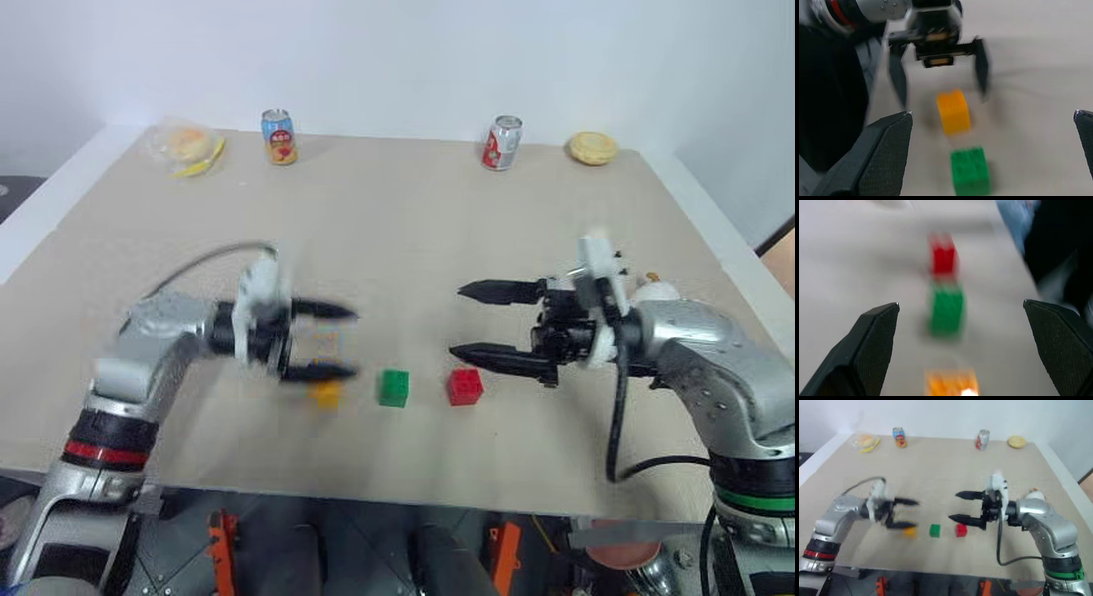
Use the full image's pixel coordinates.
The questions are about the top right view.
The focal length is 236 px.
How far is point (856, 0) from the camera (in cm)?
29.1
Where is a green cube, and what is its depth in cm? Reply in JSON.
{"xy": [971, 173], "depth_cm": 18.7}
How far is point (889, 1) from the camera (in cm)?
29.1
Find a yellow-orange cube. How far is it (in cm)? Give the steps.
Pixel: (953, 111)
Edge pixels: (949, 92), (959, 133)
Span in pixels = sqrt((959 - 949)^2 + (133 - 92)^2) = 42 px
Real span: about 4.8 cm
Depth = focal length * real span / span in pixels = 236 * 4.8 / 42 = 27.0 cm
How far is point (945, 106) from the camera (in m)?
0.252
